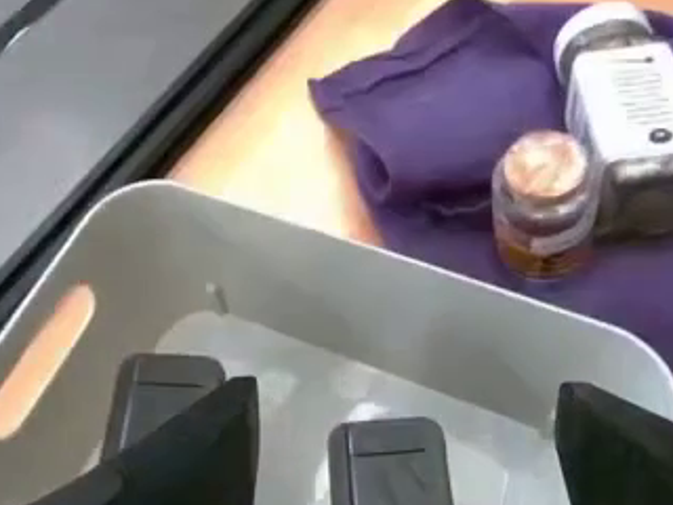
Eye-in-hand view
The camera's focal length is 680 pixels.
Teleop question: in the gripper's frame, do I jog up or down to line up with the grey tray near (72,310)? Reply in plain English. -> Move down.
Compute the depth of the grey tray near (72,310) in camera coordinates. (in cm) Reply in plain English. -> Somewhere near 24.3 centimetres.
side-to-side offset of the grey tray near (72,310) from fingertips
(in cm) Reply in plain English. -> Roughly 10.3 centimetres to the left.
